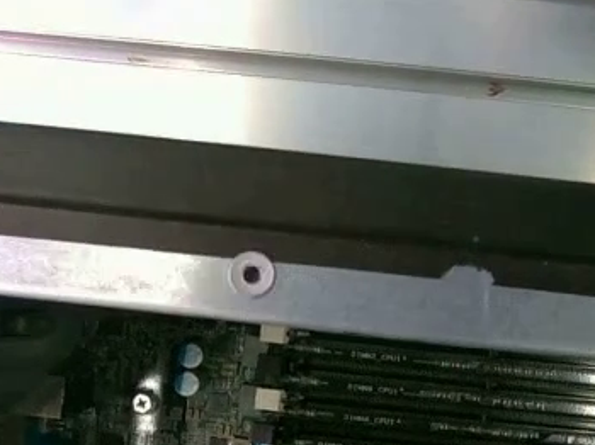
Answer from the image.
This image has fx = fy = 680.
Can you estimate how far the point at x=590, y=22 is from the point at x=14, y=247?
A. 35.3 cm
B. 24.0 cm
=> B
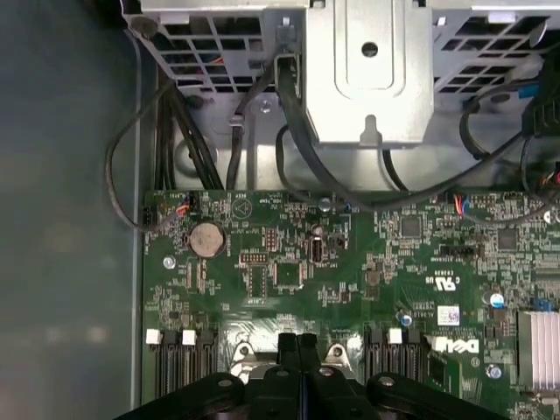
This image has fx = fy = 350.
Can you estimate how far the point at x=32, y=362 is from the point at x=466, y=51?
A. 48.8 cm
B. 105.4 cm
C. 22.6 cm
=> C
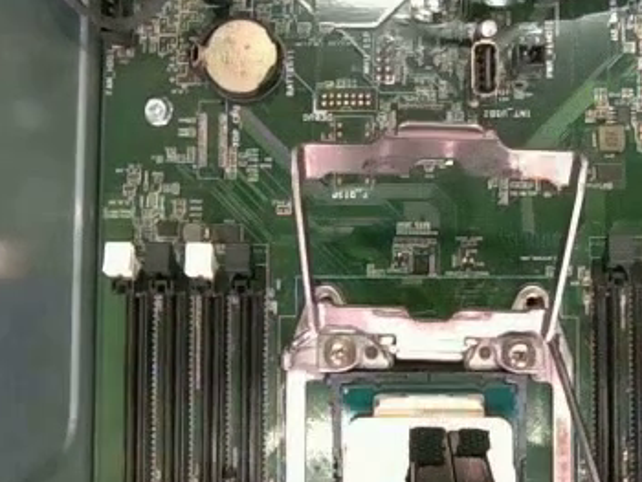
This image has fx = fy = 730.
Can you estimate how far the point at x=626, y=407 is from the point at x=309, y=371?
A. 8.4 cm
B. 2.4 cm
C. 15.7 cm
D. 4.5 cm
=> A
